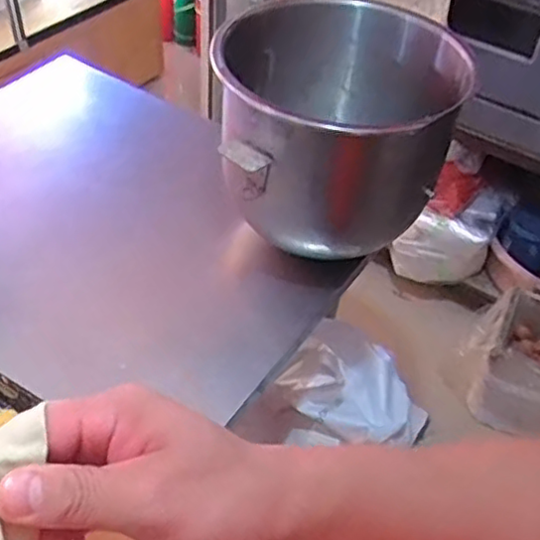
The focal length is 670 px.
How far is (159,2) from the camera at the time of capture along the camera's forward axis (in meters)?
2.581

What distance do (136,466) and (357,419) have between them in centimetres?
90.6

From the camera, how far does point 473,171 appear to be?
1.796 m

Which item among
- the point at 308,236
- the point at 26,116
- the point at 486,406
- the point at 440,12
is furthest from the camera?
the point at 486,406

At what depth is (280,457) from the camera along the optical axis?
0.935 ft

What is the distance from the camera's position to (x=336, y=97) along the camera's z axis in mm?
1074

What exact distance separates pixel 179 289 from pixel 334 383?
0.301m

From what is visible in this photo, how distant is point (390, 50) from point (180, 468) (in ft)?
2.857

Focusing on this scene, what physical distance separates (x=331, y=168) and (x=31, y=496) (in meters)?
0.791

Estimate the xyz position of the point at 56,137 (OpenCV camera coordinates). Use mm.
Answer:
(-394, -244, 1223)

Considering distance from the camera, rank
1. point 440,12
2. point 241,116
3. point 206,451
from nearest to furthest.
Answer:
point 206,451
point 241,116
point 440,12

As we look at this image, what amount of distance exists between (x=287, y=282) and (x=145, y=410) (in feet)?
2.446

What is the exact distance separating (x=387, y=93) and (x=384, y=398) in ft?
1.642

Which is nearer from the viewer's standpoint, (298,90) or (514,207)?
(298,90)

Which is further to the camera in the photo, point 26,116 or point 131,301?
point 26,116

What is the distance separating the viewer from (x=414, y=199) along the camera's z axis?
3.159 feet

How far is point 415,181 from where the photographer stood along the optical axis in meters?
0.946

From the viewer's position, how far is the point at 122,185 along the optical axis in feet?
3.692

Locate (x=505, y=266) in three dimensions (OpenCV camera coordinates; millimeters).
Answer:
(675, -9, 1942)

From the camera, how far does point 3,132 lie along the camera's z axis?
121.1 centimetres

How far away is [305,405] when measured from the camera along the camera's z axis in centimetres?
109.6

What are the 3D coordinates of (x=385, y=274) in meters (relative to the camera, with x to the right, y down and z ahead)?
(0.360, 0.015, 2.101)
